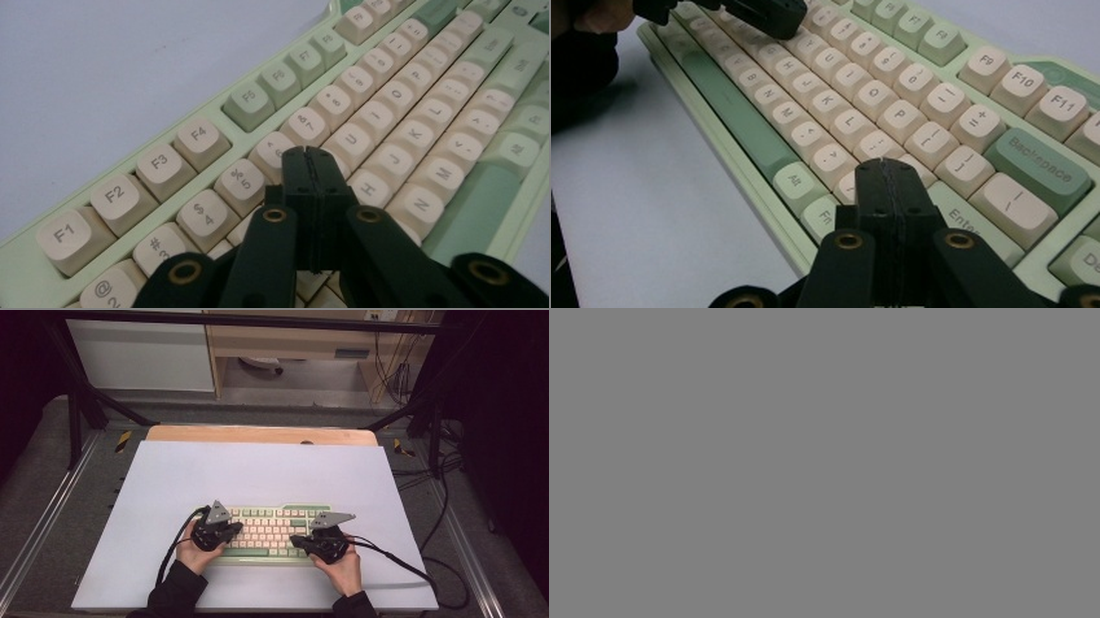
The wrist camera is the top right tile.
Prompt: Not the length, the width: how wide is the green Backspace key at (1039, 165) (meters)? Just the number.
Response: 0.018

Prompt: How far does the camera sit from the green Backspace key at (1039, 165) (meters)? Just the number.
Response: 0.126

